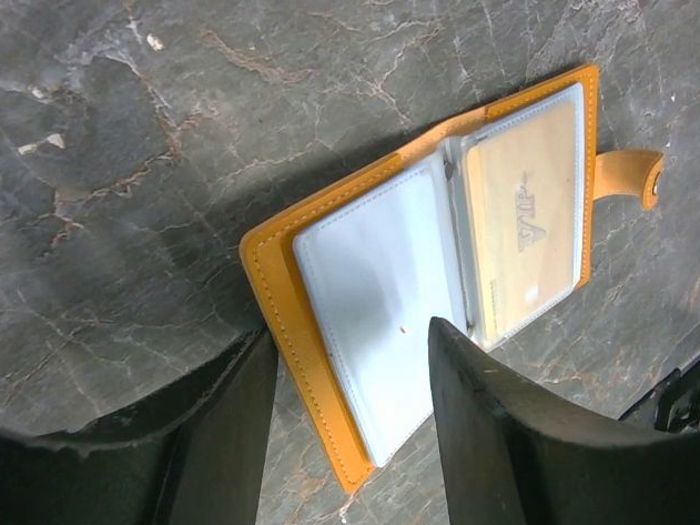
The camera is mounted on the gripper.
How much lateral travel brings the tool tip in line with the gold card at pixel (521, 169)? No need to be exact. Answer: 6 cm right.
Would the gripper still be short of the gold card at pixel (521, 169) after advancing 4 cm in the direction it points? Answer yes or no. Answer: Yes.
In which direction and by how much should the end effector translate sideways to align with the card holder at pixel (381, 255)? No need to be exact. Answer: 1 cm right.
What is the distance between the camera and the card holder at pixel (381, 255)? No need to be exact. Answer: 15 cm.
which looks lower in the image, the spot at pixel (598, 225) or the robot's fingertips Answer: The robot's fingertips.
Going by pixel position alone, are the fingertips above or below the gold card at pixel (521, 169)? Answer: Below.
